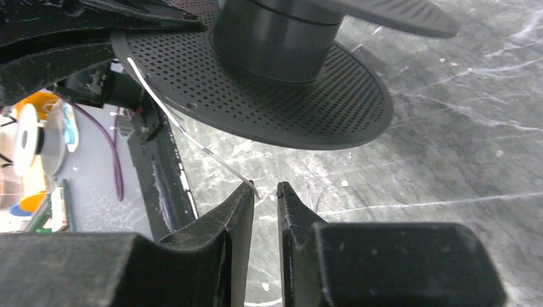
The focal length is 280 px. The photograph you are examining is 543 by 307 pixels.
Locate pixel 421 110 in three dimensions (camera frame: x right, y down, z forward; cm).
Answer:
(13.3, -3.8, 25.5)

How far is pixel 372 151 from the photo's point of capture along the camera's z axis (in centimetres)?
27.7

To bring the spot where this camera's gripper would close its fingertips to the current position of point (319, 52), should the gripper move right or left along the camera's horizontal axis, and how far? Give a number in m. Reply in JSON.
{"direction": "right", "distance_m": 0.032}

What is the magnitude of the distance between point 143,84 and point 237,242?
9.2cm

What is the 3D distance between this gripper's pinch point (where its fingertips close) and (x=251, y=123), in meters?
0.04

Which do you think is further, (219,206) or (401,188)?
(401,188)

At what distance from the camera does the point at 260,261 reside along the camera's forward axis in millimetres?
341

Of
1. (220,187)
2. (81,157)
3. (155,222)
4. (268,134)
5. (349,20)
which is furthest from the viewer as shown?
(81,157)

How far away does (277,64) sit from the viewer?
0.550 feet

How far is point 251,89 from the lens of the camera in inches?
6.27

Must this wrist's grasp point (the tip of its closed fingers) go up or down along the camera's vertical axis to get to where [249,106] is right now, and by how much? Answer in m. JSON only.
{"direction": "up", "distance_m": 0.043}

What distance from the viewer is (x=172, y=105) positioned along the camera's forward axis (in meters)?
0.13

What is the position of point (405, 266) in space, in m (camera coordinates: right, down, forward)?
(0.014, 0.013, 0.031)

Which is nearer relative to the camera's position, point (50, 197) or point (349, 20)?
point (349, 20)

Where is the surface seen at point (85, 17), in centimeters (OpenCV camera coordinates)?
(-9.8, -6.9, 14.1)

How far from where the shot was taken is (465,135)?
9.17 inches

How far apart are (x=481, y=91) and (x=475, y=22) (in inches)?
2.44

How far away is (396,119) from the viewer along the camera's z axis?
267mm

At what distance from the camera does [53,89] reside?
40.9 cm

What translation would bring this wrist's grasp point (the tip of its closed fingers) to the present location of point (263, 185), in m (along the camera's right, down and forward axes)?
(-0.011, 0.024, 0.203)

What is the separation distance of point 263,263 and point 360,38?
283 millimetres

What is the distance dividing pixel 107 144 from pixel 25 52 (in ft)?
1.82

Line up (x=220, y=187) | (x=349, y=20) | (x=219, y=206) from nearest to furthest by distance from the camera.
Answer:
1. (x=219, y=206)
2. (x=349, y=20)
3. (x=220, y=187)

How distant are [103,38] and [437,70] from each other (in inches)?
10.31

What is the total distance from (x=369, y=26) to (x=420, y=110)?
0.352 feet

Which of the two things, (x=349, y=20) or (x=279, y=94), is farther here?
(x=349, y=20)

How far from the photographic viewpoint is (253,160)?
36.5 centimetres
